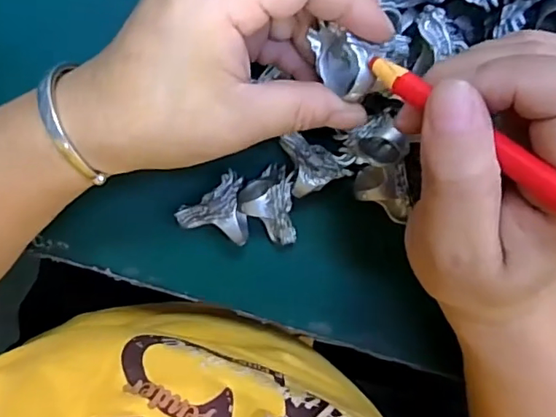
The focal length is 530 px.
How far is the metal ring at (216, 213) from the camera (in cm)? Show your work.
Edges: (235, 172), (235, 245)
Physical size ≈ 3.7 cm
Apparent size = 245 - 172 = 73 px
Depth = focal length · physical size / apparent size = 530 · 3.7 / 73 = 26.9 cm
